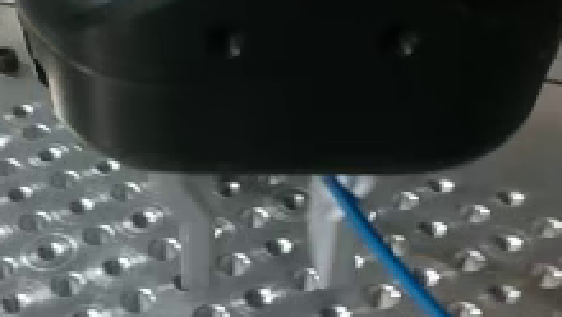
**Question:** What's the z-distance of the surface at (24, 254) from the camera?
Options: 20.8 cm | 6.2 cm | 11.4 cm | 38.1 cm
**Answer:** 20.8 cm

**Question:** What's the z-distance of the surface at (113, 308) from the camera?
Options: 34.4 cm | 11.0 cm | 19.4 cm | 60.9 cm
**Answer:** 19.4 cm

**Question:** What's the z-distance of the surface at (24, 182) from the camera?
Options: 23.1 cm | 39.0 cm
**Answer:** 23.1 cm

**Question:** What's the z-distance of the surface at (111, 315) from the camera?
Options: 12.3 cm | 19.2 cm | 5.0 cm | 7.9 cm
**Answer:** 19.2 cm

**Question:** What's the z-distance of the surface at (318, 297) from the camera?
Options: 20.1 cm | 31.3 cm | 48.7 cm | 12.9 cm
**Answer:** 20.1 cm

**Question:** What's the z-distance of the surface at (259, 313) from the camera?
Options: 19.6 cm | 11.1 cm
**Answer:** 19.6 cm

